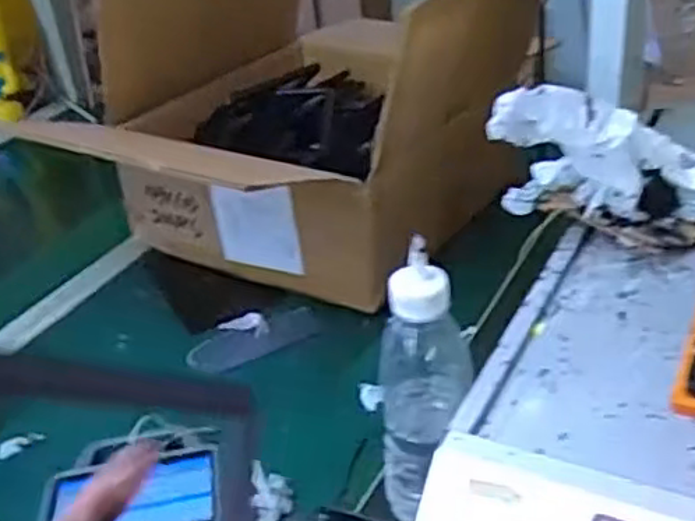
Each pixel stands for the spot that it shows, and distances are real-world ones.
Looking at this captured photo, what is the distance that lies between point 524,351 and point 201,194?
420 mm

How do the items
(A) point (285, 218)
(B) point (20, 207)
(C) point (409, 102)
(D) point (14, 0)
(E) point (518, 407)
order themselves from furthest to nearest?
(B) point (20, 207)
(D) point (14, 0)
(A) point (285, 218)
(C) point (409, 102)
(E) point (518, 407)

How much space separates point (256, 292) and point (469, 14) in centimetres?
36.8

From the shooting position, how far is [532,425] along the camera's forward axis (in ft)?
1.512

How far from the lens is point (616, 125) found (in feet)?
1.844

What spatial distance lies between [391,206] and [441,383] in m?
0.251

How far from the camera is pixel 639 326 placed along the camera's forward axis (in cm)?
52.3

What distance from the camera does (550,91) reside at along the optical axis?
0.537 meters

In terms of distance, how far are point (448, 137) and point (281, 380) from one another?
29.0cm

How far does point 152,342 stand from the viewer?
798mm

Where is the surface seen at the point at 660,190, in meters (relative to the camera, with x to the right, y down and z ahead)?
(0.235, -0.052, 0.619)

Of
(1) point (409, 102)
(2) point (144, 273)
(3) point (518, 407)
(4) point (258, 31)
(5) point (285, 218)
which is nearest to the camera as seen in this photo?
(3) point (518, 407)

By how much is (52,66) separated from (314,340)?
33.73 inches

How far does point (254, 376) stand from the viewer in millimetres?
746

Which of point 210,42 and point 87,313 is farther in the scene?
point 210,42

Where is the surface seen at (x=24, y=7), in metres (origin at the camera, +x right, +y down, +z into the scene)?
(-0.499, -0.389, 1.293)

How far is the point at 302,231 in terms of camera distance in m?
0.780

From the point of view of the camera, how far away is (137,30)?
0.856 m

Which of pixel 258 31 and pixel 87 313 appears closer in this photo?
pixel 87 313

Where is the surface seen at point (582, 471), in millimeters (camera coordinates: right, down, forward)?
(123, 110, 429)

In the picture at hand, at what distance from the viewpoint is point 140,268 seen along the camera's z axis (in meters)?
0.919

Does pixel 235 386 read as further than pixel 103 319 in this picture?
No

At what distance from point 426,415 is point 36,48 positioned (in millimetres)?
1071
